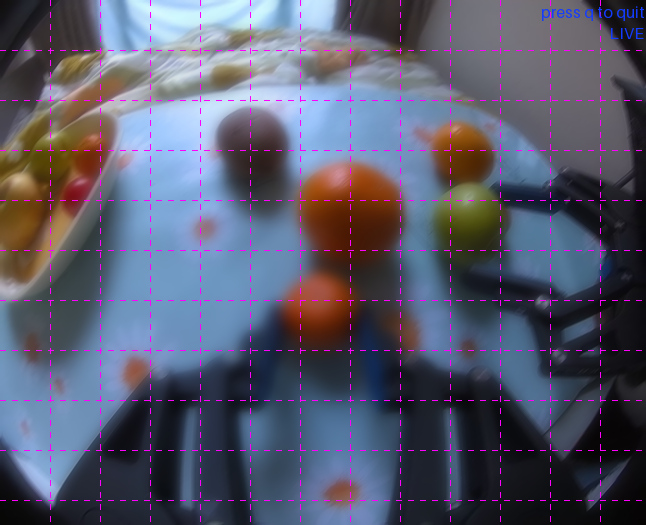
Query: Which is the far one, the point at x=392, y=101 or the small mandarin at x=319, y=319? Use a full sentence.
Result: Comparing how far the point at x=392, y=101 and the small mandarin at x=319, y=319 are from the camera, the farther is the point at x=392, y=101.
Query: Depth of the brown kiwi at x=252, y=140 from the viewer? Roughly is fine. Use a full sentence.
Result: The range from the camera to the brown kiwi at x=252, y=140 is 14 cm.
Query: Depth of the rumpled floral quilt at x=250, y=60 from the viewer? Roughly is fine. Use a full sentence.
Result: From the lens, the rumpled floral quilt at x=250, y=60 is about 62 cm away.
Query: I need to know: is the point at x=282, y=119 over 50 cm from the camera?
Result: No
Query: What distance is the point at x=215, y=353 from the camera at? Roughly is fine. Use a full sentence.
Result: The distance between the camera and the point at x=215, y=353 comes out to 11 cm.
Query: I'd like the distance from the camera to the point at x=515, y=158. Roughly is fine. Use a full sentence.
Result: The point at x=515, y=158 has a depth from the camera of 24 cm.
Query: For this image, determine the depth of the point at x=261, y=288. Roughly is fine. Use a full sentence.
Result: Relative to the camera, the point at x=261, y=288 sits at a depth of 13 cm.
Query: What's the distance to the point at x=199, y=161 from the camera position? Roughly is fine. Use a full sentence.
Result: The z-distance from the camera to the point at x=199, y=161 is 17 cm.
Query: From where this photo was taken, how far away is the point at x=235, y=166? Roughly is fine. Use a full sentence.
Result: The distance between the camera and the point at x=235, y=166 comes out to 15 cm.
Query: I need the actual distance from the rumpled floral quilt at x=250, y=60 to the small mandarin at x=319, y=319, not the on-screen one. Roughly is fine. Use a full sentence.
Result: The distance separating the rumpled floral quilt at x=250, y=60 and the small mandarin at x=319, y=319 is roughly 86 cm.
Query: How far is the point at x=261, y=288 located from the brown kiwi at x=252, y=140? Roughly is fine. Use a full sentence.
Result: The brown kiwi at x=252, y=140 lies at a distance from the point at x=261, y=288 of about 9 cm.
